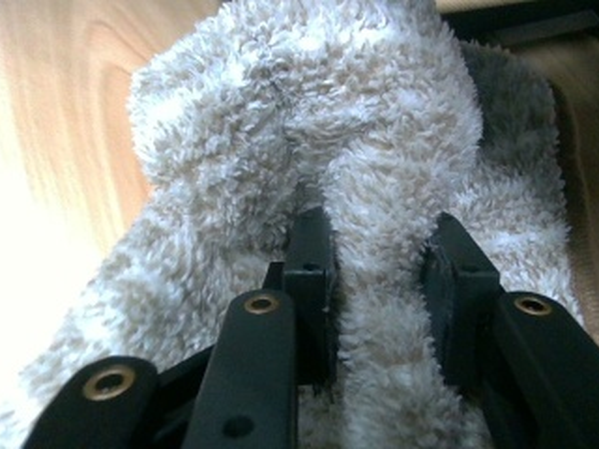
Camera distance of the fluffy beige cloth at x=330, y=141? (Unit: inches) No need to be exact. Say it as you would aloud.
four inches
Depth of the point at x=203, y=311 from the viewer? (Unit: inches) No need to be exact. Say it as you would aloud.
four inches
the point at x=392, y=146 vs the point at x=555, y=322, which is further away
the point at x=392, y=146
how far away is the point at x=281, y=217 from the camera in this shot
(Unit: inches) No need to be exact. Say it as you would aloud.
four inches
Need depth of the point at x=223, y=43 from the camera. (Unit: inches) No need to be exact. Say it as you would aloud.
four inches
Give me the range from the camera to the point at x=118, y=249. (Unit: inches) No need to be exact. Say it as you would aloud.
four inches
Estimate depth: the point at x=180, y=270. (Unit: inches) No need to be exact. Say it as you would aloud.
four inches
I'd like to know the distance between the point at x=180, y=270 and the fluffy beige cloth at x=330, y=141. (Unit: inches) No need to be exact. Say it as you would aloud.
two inches
